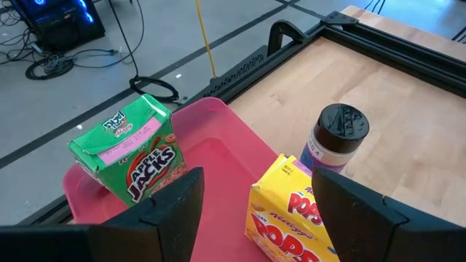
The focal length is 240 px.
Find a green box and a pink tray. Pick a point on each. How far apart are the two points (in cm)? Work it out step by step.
Green box: pixel (127, 152), depth ≈ 18.6 cm
Pink tray: pixel (222, 146), depth ≈ 32.3 cm
Gap across the image ≈ 6.8 cm
Depth gap = 32.3 − 18.6 = 13.7 cm
Distance = √(gap across the image² + depth gap²) = √(6.8² + 13.7²) = 15.3 cm
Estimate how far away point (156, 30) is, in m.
2.120
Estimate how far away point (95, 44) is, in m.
1.983
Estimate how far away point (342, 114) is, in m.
0.214
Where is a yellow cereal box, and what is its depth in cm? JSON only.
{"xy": [285, 229], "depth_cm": 17.0}
